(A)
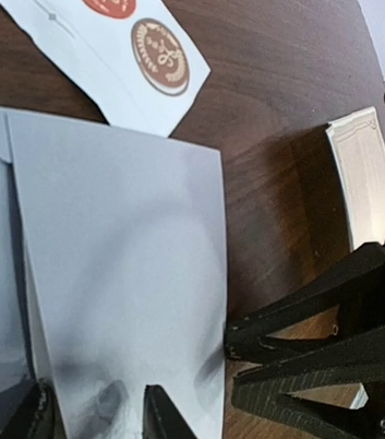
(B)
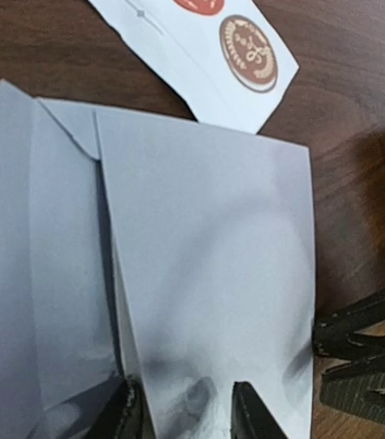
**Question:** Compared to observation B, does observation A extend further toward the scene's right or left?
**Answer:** right

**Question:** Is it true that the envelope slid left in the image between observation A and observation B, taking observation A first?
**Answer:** no

